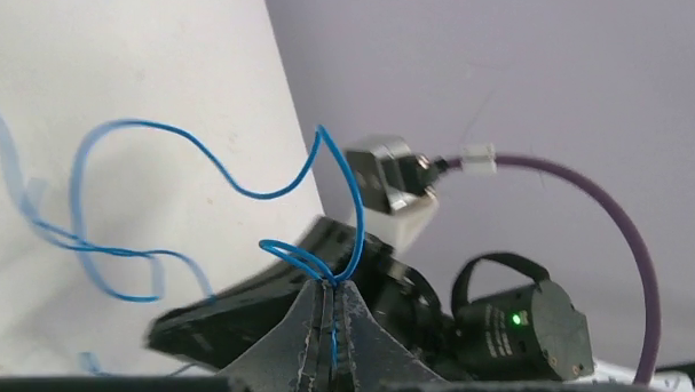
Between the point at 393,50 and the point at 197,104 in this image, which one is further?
the point at 393,50

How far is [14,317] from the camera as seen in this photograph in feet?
0.834

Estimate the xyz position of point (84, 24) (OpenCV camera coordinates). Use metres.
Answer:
(-0.174, -0.113, 0.331)

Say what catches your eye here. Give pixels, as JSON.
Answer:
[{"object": "blue cable", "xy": [208, 156]}]

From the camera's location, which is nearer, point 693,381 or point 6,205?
point 6,205

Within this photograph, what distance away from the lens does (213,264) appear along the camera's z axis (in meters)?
0.439

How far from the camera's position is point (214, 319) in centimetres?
23.9

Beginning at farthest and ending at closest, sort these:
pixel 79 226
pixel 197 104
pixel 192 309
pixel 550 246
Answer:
pixel 550 246, pixel 197 104, pixel 79 226, pixel 192 309

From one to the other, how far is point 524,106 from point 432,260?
25.9cm

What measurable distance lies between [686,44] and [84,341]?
2.151ft

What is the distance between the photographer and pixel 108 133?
0.339 metres

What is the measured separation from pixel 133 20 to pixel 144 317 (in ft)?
0.728

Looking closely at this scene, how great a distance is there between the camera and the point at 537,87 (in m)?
0.620

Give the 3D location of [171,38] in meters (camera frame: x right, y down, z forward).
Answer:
(-0.148, -0.132, 0.423)

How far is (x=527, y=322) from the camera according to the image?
261 mm

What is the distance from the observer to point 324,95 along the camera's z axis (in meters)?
0.671

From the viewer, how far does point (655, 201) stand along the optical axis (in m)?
0.648

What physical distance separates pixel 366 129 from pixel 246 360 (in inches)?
24.15
